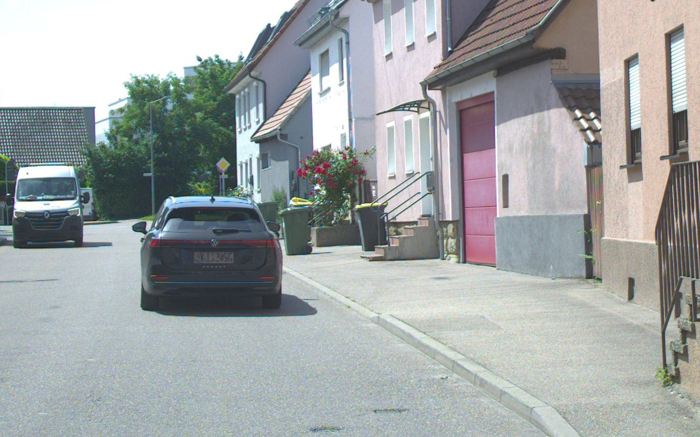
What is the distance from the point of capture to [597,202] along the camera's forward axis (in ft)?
74.4

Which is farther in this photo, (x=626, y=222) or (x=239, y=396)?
(x=626, y=222)

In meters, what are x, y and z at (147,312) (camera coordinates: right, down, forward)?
(-2.52, 1.16, 20.06)

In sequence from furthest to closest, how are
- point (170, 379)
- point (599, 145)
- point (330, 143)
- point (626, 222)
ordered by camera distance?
point (330, 143), point (599, 145), point (626, 222), point (170, 379)

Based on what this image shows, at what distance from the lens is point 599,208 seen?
22.6 meters

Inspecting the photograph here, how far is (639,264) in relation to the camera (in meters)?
18.5

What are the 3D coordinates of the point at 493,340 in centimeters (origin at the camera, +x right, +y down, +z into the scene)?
(130, 110, 1455)

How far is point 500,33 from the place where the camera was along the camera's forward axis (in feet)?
92.4

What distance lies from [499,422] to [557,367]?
2.19 meters

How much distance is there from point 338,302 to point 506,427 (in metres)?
12.2

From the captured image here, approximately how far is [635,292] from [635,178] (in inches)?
51.8

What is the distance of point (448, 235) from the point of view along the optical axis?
31509 millimetres

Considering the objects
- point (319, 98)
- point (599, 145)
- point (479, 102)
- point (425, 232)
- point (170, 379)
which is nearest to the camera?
point (170, 379)

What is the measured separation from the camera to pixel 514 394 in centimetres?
1109

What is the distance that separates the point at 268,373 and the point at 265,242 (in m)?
6.43

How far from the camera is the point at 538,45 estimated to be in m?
23.9

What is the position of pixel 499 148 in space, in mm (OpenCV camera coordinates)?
(2645, -1231, 28391)

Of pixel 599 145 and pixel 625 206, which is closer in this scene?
pixel 625 206

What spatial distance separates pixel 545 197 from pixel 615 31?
18.3 feet

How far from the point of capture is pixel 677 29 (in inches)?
630

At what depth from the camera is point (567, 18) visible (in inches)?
933

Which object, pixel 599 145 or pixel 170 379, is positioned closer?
pixel 170 379

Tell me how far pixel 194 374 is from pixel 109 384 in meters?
0.92
